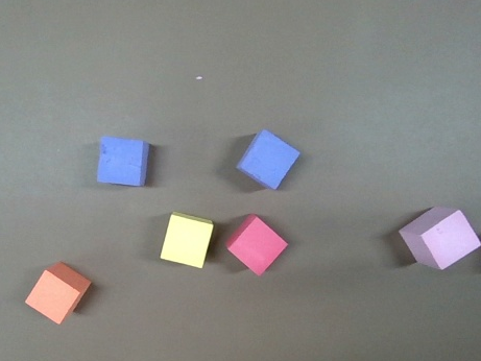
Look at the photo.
From this view, does the light blue block @ (268, 159) appear narrower than 120 millimetres? True or false?
Answer: True.
Does the width of the pink block @ (255, 243) fall short of 92 millimetres? True or false?
Answer: True.
In the image, does the pink block @ (255, 243) appear up or down from the light blue block @ (268, 159)?
Answer: down
